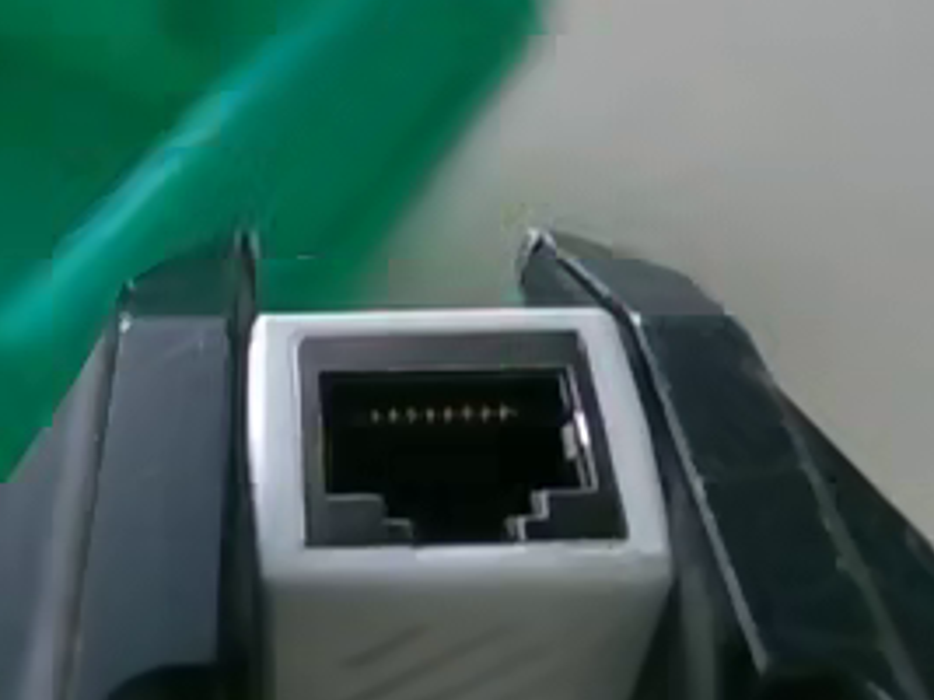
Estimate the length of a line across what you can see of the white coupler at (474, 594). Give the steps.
True size: about 1.9 cm
Endpoints: (263, 601), (665, 589)
Size in the image = sqrt((665 - 263)^2 + (601 - 589)^2) = 402 px
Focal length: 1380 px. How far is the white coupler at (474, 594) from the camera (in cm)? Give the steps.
Distance = focal length * true size / size in the image = 1380 * 1.9 / 402 = 6.5 cm
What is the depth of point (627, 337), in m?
0.08
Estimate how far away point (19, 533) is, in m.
0.06
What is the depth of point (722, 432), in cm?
6.7
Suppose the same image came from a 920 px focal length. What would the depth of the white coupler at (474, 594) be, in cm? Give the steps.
Distance = focal length * true size / size in the image = 920 * 1.9 / 402 = 4.3 cm
